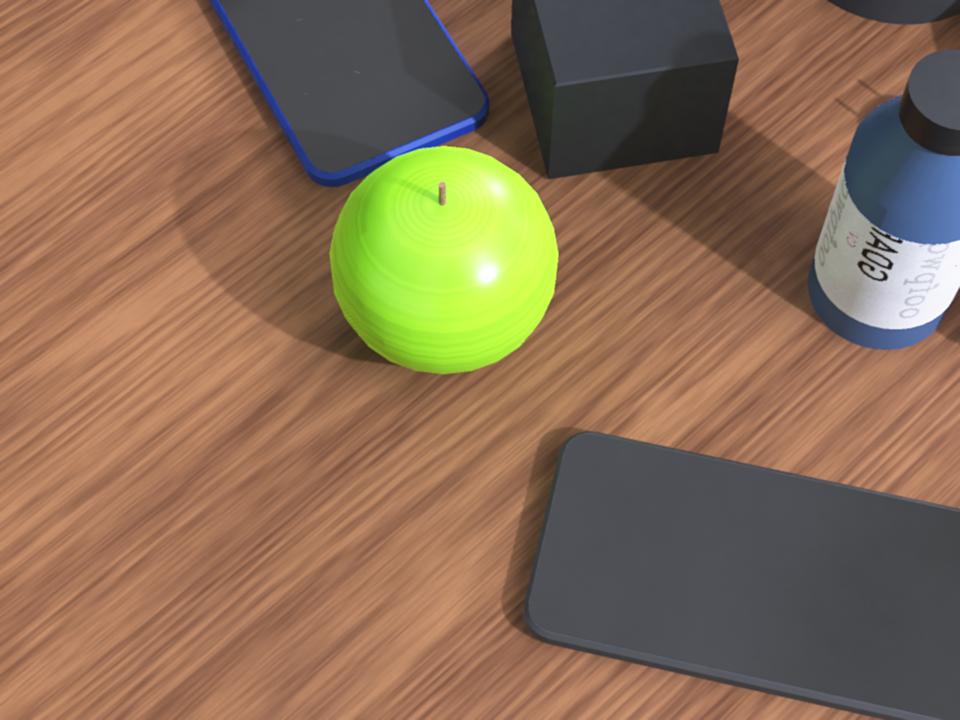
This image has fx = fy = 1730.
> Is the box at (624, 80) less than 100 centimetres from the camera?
yep
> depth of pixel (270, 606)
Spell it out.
fifty-six centimetres
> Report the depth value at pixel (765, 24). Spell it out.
sixty-seven centimetres
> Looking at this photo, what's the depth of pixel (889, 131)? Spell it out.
fifty-three centimetres
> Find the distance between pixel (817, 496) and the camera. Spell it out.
fifty-seven centimetres
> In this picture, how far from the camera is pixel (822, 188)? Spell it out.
sixty-four centimetres
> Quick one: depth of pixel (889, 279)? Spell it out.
fifty-six centimetres
